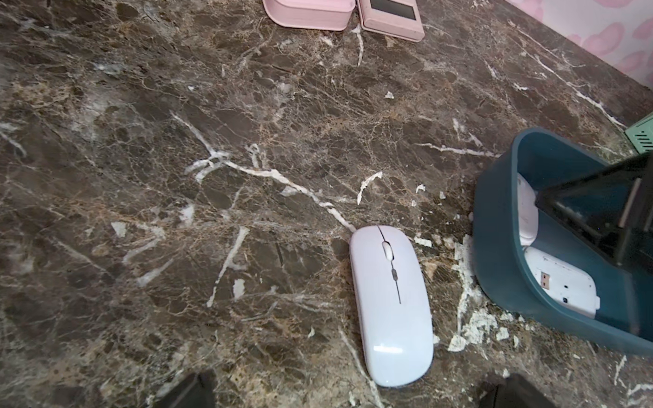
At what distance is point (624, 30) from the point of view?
0.503m

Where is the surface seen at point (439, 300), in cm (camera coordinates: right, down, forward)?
(9.8, 7.8, 25.8)

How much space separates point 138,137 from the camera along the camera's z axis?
0.239 meters

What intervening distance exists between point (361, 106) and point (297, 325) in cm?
20.1

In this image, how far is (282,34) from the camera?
0.316 meters

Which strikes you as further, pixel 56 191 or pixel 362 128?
pixel 362 128

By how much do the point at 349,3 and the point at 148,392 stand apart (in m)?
0.342

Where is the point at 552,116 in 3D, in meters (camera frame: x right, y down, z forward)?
(0.311, -0.113, 0.406)

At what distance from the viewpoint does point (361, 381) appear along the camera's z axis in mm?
218

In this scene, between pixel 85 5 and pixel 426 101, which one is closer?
pixel 85 5

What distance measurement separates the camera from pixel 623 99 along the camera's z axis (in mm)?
488

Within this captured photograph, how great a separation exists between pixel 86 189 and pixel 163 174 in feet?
0.144

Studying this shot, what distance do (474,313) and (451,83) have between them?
25.0 centimetres

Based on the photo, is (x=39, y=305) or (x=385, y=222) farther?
(x=385, y=222)

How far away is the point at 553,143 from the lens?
285 millimetres

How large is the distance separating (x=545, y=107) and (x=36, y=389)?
556 mm

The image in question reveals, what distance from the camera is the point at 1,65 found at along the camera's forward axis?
232 mm

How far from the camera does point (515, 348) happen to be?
261 millimetres

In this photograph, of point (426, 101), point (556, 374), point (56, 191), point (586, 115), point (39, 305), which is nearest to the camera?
point (39, 305)

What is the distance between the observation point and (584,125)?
1.385 ft

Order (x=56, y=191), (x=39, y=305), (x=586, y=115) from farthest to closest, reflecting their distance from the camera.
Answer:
(x=586, y=115) → (x=56, y=191) → (x=39, y=305)

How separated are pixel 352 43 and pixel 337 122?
0.104 meters

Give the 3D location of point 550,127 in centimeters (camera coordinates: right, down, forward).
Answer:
(30.2, -9.6, 39.6)
